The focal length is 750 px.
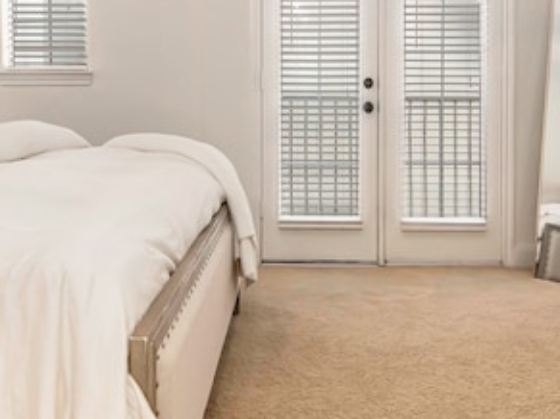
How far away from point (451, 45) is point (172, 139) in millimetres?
1899

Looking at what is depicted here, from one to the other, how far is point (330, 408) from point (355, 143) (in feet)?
6.82

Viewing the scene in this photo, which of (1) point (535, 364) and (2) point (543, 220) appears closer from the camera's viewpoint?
(1) point (535, 364)

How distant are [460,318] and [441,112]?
1.32 m

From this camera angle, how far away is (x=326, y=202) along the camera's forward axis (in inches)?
168

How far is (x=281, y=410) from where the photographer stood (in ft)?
7.81

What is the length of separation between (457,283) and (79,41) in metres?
2.52

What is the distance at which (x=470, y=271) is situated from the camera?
163 inches

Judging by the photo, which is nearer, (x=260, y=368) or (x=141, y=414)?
(x=141, y=414)

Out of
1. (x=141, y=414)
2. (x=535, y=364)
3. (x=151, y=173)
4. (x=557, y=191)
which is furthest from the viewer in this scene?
(x=557, y=191)

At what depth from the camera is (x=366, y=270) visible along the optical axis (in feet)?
13.8

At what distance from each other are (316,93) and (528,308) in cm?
159

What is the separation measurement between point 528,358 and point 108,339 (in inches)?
77.7

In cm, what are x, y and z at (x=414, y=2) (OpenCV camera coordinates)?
(75, -115, 408)

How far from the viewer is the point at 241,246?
9.38ft

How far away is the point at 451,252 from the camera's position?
429 cm

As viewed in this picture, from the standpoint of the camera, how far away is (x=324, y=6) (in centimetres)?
410

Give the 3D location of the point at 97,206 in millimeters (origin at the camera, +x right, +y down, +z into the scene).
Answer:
(-436, -9, 1795)

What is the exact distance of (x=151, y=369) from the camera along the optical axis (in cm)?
137

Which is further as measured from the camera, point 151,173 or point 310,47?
point 310,47

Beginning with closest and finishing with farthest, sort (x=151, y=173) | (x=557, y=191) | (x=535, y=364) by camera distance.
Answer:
(x=151, y=173) < (x=535, y=364) < (x=557, y=191)

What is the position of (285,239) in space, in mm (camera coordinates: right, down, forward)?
(31, 160, 4289)

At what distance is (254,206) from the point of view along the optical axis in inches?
167
